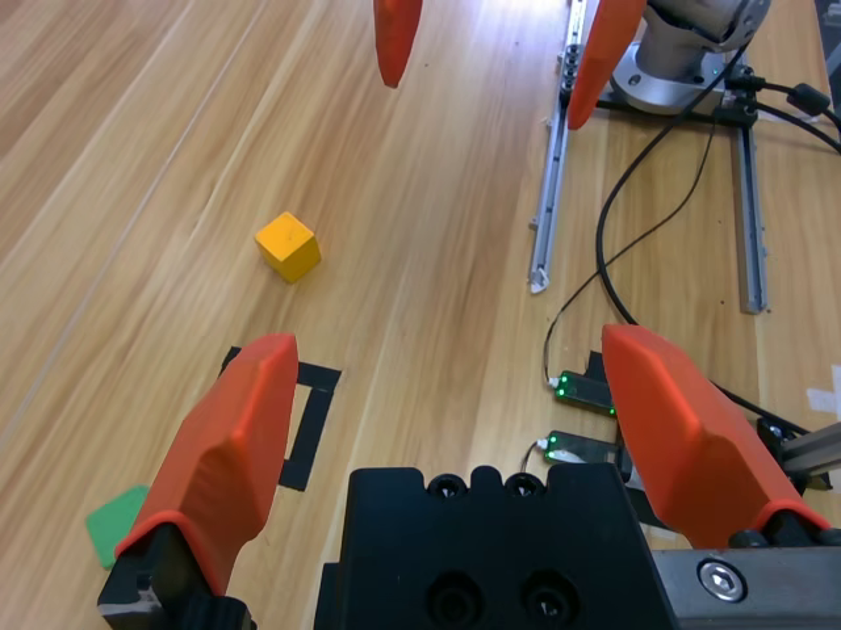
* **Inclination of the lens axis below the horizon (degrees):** 63
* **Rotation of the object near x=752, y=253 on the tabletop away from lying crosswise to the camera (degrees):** 76
